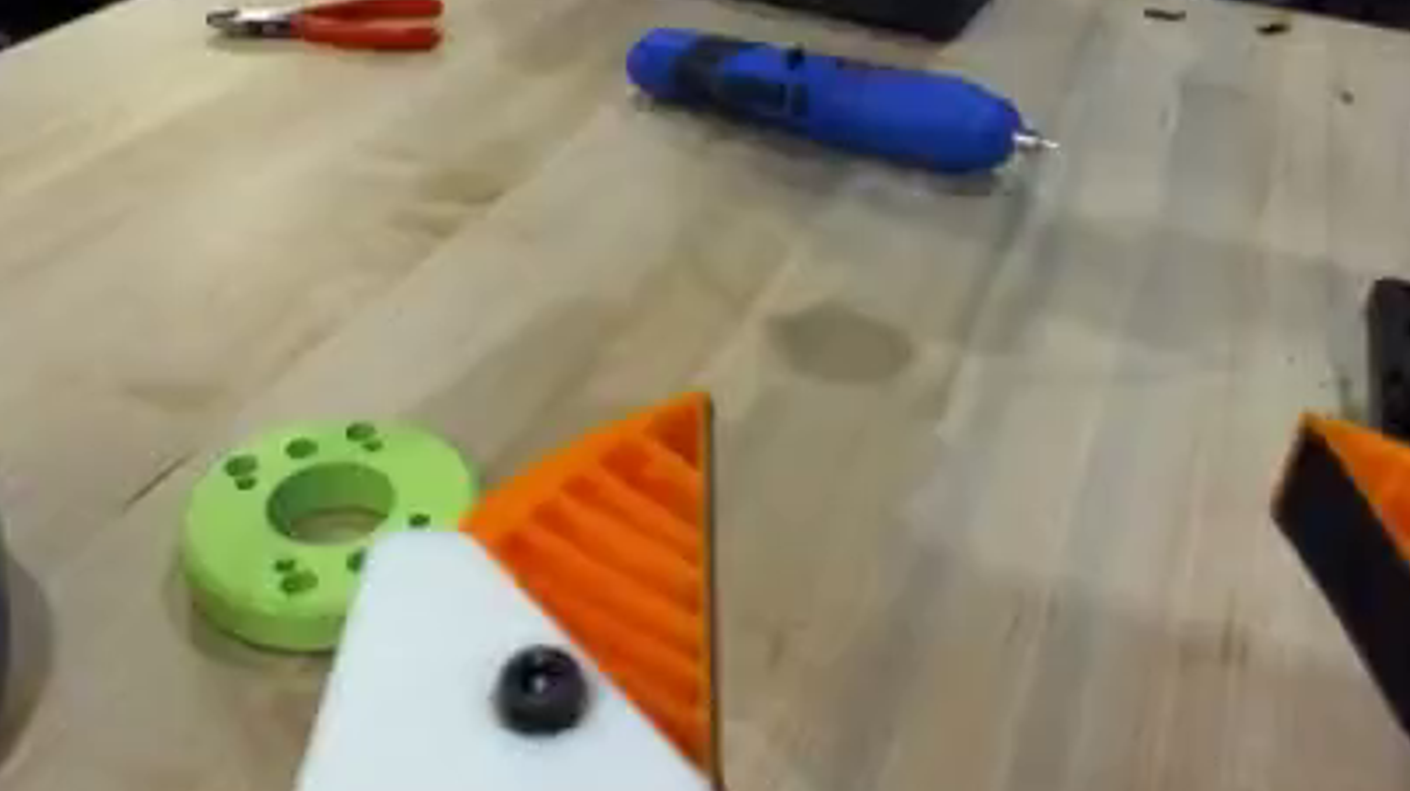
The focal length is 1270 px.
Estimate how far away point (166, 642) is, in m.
0.365
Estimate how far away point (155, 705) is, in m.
0.347
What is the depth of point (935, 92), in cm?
61.6
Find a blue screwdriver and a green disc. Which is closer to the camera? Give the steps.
Blue screwdriver: pixel (932, 120), depth ≈ 61.4 cm
Green disc: pixel (327, 484), depth ≈ 40.3 cm
Compare the depths: 40.3 < 61.4
Closer: green disc
